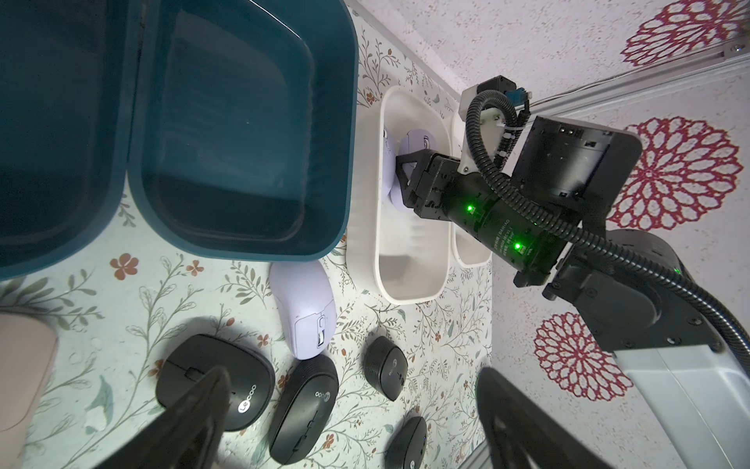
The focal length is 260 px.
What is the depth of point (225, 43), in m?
0.245
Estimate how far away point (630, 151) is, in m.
0.166
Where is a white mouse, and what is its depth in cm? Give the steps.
Position in the image: (300, 285)
Opposite edges: (279, 314), (333, 298)
Size in pixels = sqrt((333 - 279)^2 + (314 - 298)^2) = 56 px
Real size ≈ 5.5 cm
Distance from the camera = focal length * real size / size in pixels = 260 * 5.5 / 56 = 25.5 cm
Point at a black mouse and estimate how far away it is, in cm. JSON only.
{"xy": [412, 430], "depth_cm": 39.4}
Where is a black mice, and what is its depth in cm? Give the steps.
Position in the image: (311, 389)
Opposite edges: (279, 399), (327, 420)
Size in pixels = sqrt((327 - 279)^2 + (420 - 399)^2) = 52 px
Real size ≈ 5.6 cm
Distance from the camera = focal length * real size / size in pixels = 260 * 5.6 / 52 = 28.0 cm
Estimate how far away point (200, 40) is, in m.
0.231
